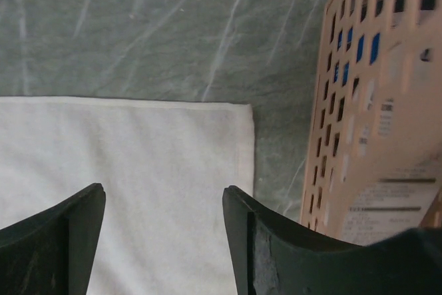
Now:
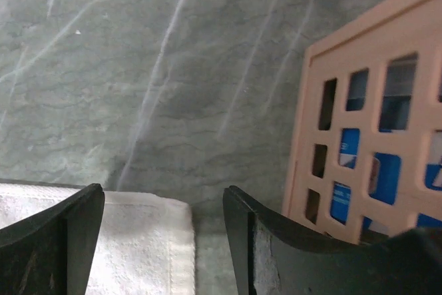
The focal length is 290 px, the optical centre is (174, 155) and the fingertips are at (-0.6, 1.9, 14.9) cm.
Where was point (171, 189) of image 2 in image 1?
[237, 99]
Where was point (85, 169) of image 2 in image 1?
[183, 89]
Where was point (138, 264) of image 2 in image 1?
[217, 147]
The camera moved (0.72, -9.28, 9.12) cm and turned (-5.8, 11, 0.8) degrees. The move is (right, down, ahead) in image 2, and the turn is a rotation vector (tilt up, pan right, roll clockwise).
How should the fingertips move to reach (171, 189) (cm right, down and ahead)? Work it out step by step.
In image 1: (237, 99)
Lens distortion: small
With the camera's turn undone = (237, 99) rotated by (5.8, -11, -0.8) degrees = (180, 69)
Disparity in y = 69 - 189 = -120 px
Pixels from centre = 69 - 155 = -86 px
Depth = (focal length * move down - pixels from centre * move ahead) / disparity = (290 * (-9.28) - (-86) * 9.12) / (-120) = (-2691.2 - (-784.32)) / (-120) = -1906.88 / (-120) = 15.9 cm
Right of the camera = (x - centre x) * depth / focal length = (171 - 174) * 15.9 / 290 = -0.2 cm
Down from the camera = (y - centre y) * depth / focal length = (189 - 155) * 15.9 / 290 = 1.9 cm
Offset = (right, down, depth) - fingertips = (-0.2, 1.9, 15.9) - (-0.6, 1.9, 14.9) = (0.4, 0.0, 1.0) cm
Between the fingers? maybe
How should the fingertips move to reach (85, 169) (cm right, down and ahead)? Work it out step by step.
In image 1: (183, 89)
Lens distortion: small
With the camera's turn undone = (183, 89) rotated by (5.8, -11, -0.8) degrees = (125, 56)
Disparity in y = 56 - 169 = -113 px
Pixels from centre = 56 - 155 = -99 px
Depth = (focal length * move down - pixels from centre * move ahead) / disparity = (290 * (-9.28) - (-99) * 9.12) / (-113) = (-2691.2 - (-902.88)) / (-113) = -1788.32 / (-113) = 15.8 cm
Right of the camera = (x - centre x) * depth / focal length = (85 - 174) * 15.8 / 290 = -4.8 cm
Down from the camera = (y - centre y) * depth / focal length = (169 - 155) * 15.8 / 290 = 0.8 cm
Offset = (right, down, depth) - fingertips = (-4.8, 0.8, 15.8) - (-0.6, 1.9, 14.9) = (-4.2, -1.1, 0.9) cm
Between the fingers? maybe
